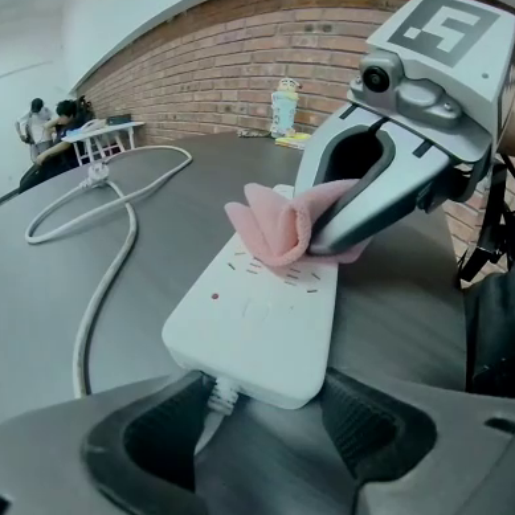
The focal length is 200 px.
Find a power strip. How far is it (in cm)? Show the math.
Pixel: (252, 325)
Opposite edges: (183, 298), (329, 342)
Size in the image = √((329 - 183)² + (342 - 298)²) = 152 px
Physical size ≈ 8.3 cm
Distance from the camera = focal length × physical size / size in the image = 200 × 8.3 / 152 = 10.9 cm
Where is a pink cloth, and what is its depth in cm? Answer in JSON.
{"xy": [286, 216], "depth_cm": 10.0}
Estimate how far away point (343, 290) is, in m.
0.160
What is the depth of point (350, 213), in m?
0.111
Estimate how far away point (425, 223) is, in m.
0.281
